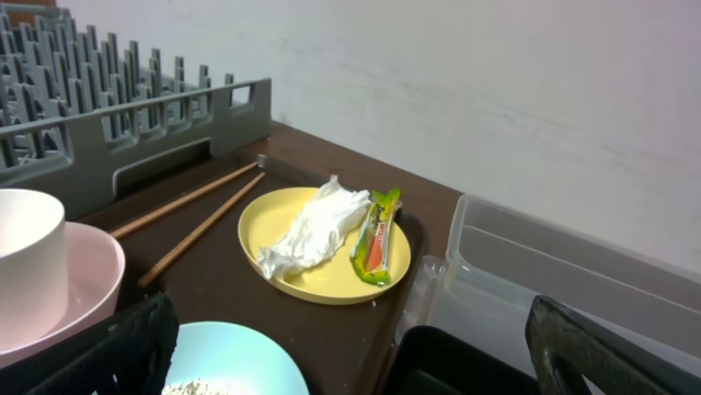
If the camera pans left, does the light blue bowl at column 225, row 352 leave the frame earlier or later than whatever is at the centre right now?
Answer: Later.
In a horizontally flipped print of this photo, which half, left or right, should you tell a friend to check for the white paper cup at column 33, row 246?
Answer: Right.
